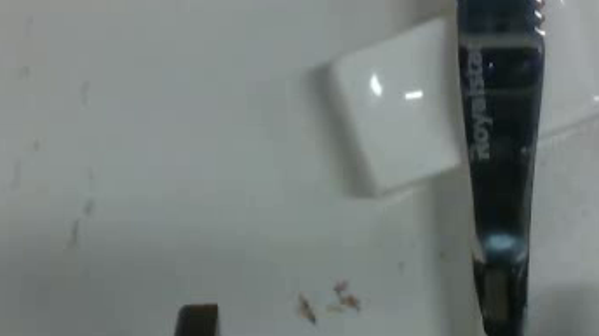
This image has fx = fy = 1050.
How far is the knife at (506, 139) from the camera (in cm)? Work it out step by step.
Actual span ~ 1.4 cm
Endpoints: (466, 141), (537, 139)
Apparent span = sqrt((537 - 466)**2 + (141 - 139)**2) = 71 px
Distance = focal length * actual span / apparent span = 1050 * 1.4 / 71 = 20.7 cm
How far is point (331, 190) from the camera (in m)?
0.234
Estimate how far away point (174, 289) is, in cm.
23.9
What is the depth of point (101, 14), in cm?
23.9
